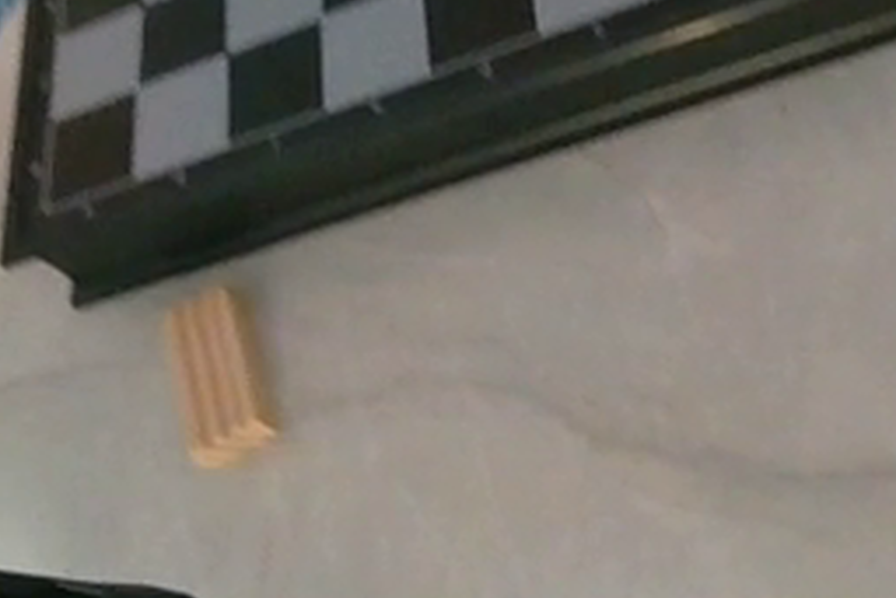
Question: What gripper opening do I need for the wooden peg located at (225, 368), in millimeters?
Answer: 33 millimeters

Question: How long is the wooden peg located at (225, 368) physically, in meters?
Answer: 0.065 meters

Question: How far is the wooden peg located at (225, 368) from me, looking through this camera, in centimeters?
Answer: 47.2 centimeters

